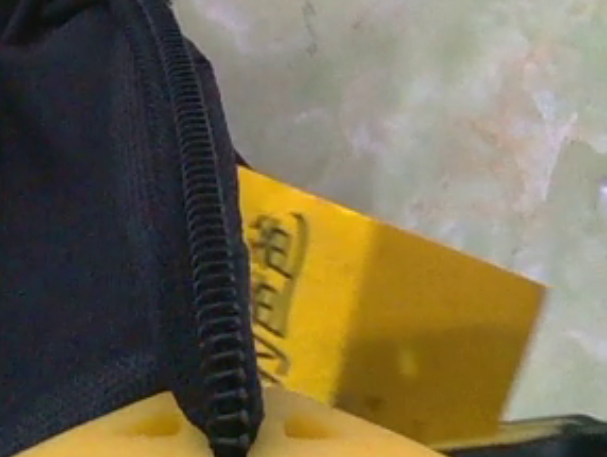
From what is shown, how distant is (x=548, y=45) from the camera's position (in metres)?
0.40

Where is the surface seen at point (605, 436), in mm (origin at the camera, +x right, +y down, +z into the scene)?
(63, 43, 188)

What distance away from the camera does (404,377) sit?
0.747ft

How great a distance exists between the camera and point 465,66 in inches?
15.25

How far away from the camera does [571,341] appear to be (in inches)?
14.87

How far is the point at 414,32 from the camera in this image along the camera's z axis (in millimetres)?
383

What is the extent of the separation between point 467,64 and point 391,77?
0.129ft

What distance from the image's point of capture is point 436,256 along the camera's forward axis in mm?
228

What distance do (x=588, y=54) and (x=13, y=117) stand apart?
27.4cm

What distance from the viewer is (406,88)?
0.38 m

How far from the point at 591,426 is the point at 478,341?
3.8 centimetres

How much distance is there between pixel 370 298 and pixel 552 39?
0.23m

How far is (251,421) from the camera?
3.26 inches

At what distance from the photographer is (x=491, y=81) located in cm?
39.0

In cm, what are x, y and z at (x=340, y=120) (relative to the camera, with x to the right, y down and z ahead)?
(1.6, -4.8, 36.5)

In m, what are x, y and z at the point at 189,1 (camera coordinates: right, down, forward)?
(-0.050, -0.099, 0.354)

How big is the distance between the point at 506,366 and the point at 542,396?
0.15 m
